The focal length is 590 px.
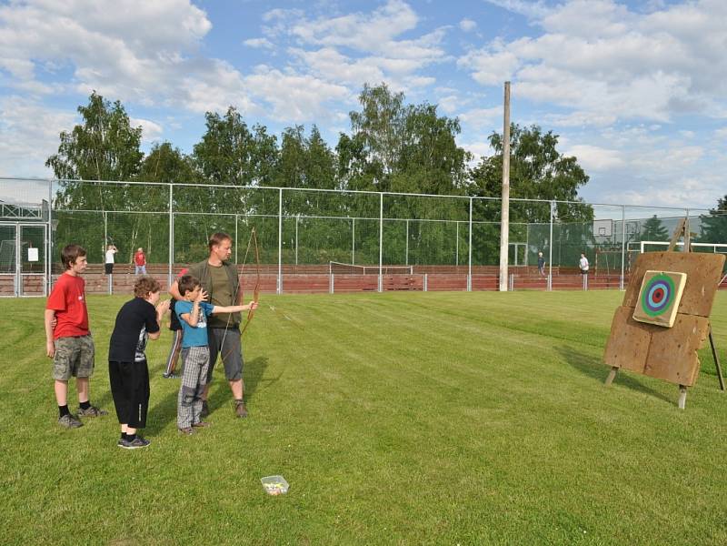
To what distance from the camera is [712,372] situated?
9.29m

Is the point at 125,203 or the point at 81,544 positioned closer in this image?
the point at 81,544

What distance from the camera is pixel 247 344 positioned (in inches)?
453

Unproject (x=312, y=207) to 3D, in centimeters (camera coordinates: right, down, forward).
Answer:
(-247, -317, 2855)

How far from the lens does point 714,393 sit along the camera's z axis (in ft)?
25.9

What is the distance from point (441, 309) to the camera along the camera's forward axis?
18047 mm

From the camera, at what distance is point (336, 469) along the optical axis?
4910mm

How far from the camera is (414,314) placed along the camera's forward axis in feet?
55.2

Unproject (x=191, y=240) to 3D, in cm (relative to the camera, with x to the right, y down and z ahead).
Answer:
(-755, -141, 2600)

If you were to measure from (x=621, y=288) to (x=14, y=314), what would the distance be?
2788 centimetres

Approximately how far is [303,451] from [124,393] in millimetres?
1691

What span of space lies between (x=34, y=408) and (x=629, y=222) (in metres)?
32.6

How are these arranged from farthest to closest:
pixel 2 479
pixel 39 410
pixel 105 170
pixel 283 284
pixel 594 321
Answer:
pixel 105 170
pixel 283 284
pixel 594 321
pixel 39 410
pixel 2 479

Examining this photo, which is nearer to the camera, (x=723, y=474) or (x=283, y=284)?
(x=723, y=474)

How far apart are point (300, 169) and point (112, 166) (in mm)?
17465

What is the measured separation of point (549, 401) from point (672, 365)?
169 cm

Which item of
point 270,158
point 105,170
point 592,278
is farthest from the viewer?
point 270,158

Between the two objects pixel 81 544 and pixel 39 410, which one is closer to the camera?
pixel 81 544

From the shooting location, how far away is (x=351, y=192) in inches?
1099

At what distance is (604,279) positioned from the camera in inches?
1260

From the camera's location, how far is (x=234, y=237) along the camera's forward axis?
29125 mm

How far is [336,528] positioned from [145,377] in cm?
246

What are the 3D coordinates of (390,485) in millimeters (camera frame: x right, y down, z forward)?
(207, 1637, 4574)
